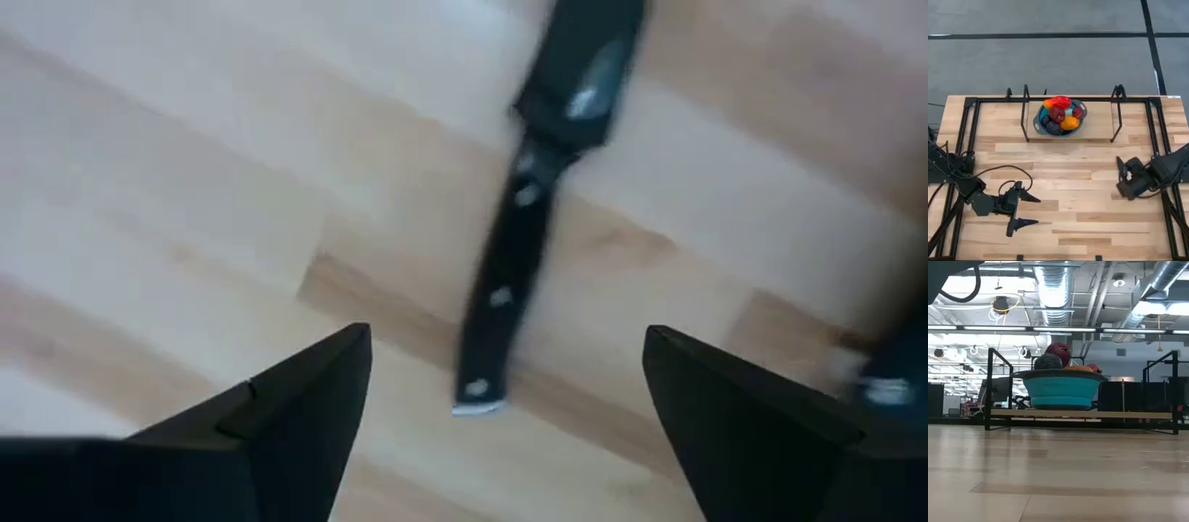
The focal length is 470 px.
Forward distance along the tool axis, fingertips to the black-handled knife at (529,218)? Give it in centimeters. Approx. 6.3 cm.
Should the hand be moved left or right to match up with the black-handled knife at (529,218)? The black-handled knife at (529,218)? right.
